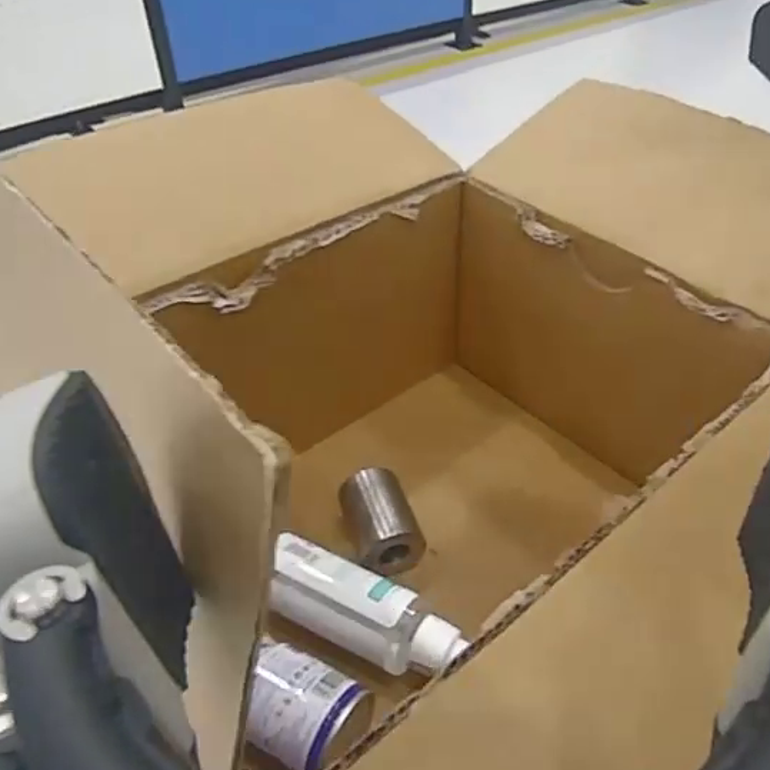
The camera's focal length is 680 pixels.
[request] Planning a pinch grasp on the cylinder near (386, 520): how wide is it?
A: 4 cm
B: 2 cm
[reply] A
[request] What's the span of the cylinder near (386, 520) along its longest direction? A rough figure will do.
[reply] 6 cm.
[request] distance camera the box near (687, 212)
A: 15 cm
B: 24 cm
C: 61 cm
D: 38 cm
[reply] D
